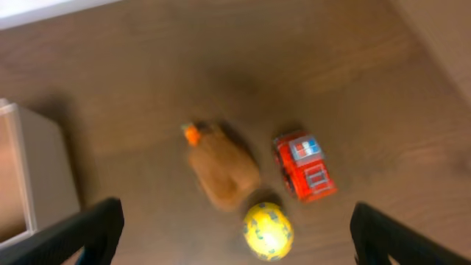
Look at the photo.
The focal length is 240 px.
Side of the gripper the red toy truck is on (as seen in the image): right
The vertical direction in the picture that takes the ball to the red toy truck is up.
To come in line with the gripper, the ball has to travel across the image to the left.
